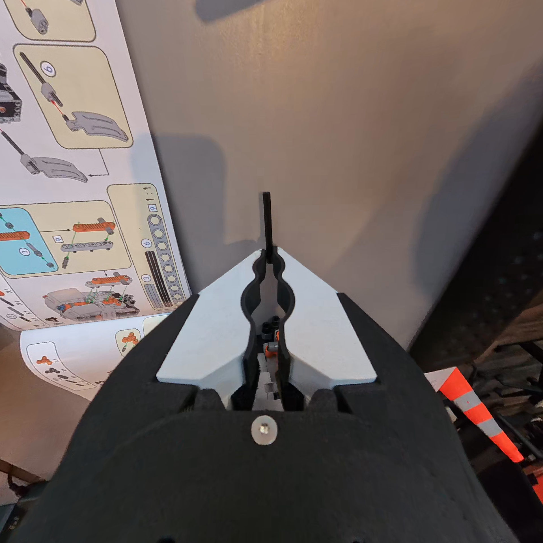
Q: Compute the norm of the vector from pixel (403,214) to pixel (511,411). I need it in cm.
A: 411.2
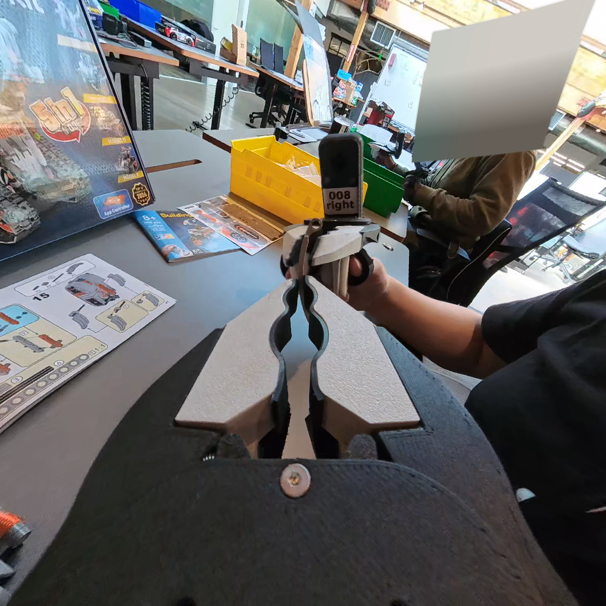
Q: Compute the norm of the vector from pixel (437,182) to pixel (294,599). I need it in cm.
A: 131.5
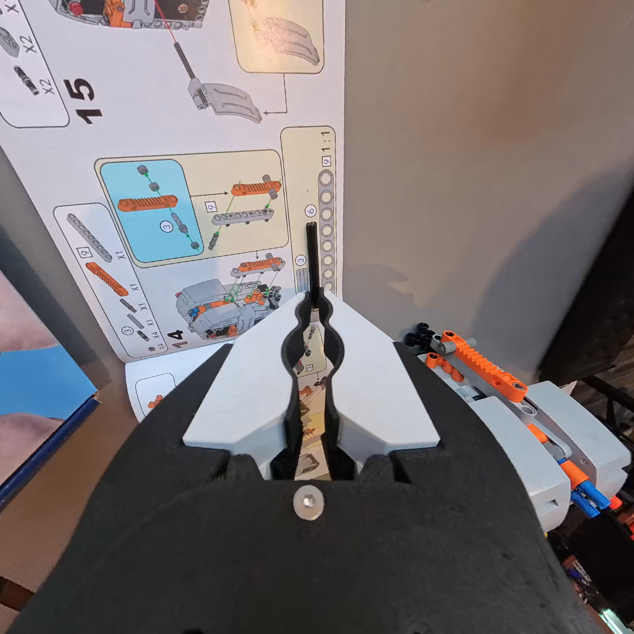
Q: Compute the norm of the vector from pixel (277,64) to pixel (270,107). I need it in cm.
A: 1.4
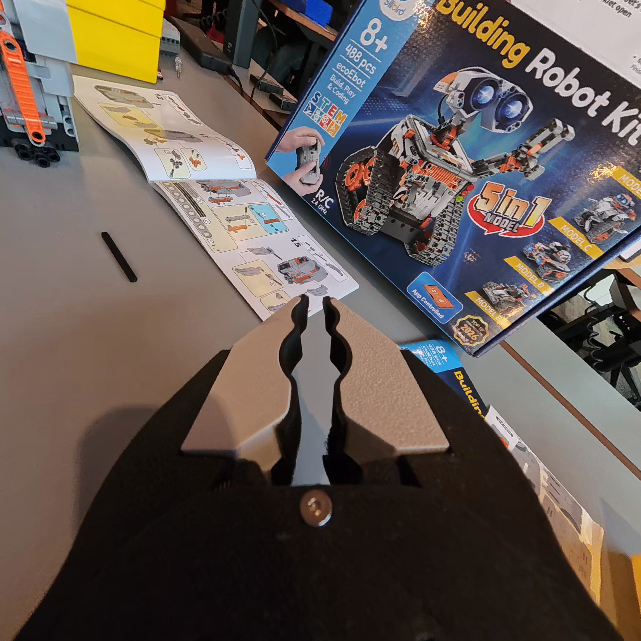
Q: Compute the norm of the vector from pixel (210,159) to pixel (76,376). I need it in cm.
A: 24.7
